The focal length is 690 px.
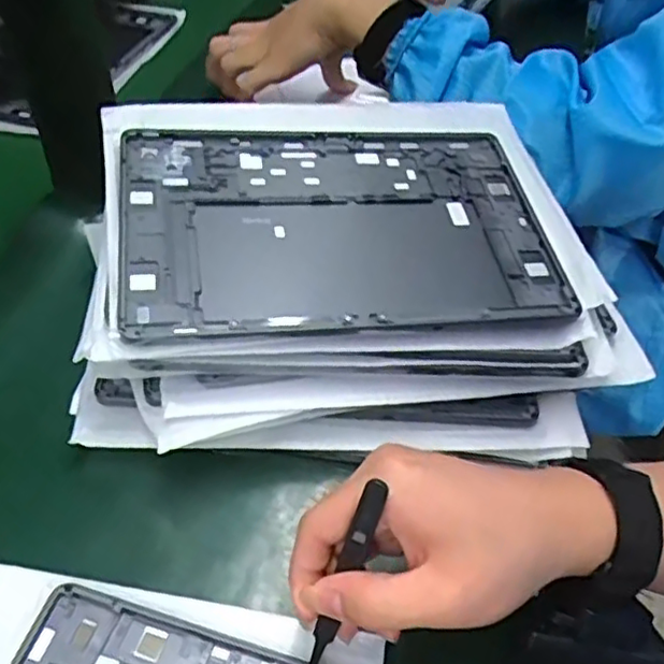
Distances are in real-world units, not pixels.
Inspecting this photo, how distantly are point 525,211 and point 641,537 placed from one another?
0.753 feet

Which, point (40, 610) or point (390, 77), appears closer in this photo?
point (40, 610)

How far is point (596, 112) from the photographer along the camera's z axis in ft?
1.575

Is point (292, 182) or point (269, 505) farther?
point (292, 182)

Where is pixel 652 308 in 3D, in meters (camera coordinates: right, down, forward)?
(0.327, -0.024, 0.700)

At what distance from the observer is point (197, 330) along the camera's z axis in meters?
0.354

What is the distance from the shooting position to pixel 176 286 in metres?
0.371

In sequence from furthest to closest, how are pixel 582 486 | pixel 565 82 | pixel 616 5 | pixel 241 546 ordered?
1. pixel 616 5
2. pixel 565 82
3. pixel 241 546
4. pixel 582 486

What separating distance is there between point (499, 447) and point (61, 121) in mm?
382

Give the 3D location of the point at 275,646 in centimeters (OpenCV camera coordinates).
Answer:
(-2.6, 14.5, 31.8)

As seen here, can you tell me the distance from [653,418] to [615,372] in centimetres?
38.6

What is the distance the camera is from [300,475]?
385mm

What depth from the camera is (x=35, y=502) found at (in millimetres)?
370

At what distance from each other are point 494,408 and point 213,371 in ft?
0.531

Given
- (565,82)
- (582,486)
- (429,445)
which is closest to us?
(582,486)

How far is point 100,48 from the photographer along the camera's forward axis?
479 mm

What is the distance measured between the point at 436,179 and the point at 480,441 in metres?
0.177

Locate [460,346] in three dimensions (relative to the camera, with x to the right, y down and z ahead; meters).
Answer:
(0.071, 0.008, 0.379)

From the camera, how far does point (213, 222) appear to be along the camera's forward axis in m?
0.406

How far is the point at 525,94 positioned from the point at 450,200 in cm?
13.8

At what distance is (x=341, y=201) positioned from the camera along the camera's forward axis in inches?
17.03

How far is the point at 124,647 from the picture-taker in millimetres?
314

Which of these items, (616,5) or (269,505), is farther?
(616,5)
